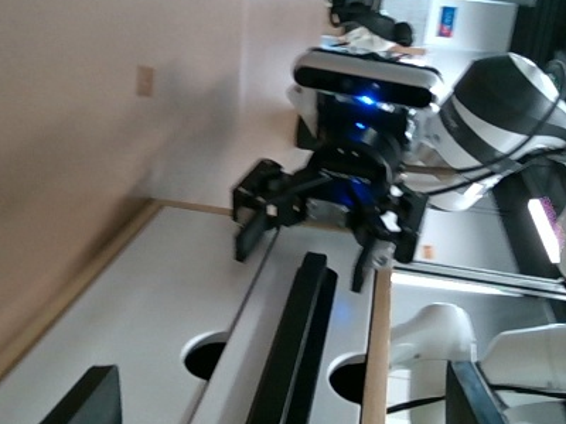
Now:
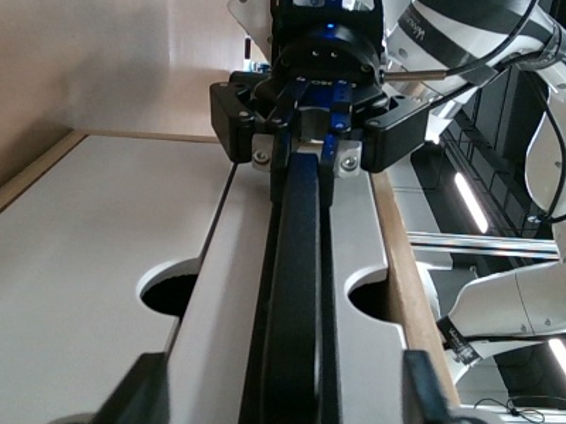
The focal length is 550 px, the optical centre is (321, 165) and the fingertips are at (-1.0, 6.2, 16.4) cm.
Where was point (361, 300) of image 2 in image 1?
[341, 378]
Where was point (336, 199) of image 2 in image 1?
[342, 285]
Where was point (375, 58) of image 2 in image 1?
[396, 154]
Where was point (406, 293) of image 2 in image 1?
[371, 380]
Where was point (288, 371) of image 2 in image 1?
out of view
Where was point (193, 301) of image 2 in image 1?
[217, 369]
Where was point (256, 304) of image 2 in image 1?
[262, 375]
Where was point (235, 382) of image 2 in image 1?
out of view
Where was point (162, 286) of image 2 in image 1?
[201, 349]
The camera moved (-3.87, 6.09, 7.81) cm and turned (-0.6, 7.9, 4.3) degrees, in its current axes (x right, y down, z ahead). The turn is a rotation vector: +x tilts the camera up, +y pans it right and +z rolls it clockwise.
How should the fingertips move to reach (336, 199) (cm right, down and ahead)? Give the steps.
Same point in image 1: (342, 285)
Lens distortion: small
With the camera's turn undone = (342, 285) rotated by (0.6, -7.9, -4.3) degrees = (275, 280)
Shift in y = 280 - 199 = 81 px
Pixels from centre = 280 - 165 = 115 px
Depth = (focal length * move down - pixels from centre * move ahead) / shift = (550 * 6.09 - 115 * 7.81) / 81 = (3349.5 - 898.15) / 81 = 2451.35 / 81 = 30.3 cm
Right of the camera = (x - centre x) * depth / focal length = (336 - 321) * 30.3 / 550 = 0.8 cm
Down from the camera = (y - centre y) * depth / focal length = (199 - 165) * 30.3 / 550 = 1.9 cm
From the fingertips = (right, down, depth) - fingertips = (0.8, 1.9, 30.3) - (-1.0, 6.2, 16.4) = (1.8, -4.3, 13.9) cm
Between the fingers? no
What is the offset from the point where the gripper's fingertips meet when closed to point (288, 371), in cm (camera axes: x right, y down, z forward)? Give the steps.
Same point in image 1: out of view, so can't triangulate
Depth by eye ≈ 14.3 cm
Right of the camera = (x - centre x) * depth / focal length = (288 - 321) * 14.3 / 550 = -0.9 cm
Down from the camera = (y - centre y) * depth / focal length = (371 - 165) * 14.3 / 550 = 5.4 cm
From the fingertips = (right, down, depth) - fingertips = (-0.9, 5.4, 14.3) - (-1.0, 6.2, 16.4) = (0.1, -0.8, -2.1) cm
Between the fingers? maybe
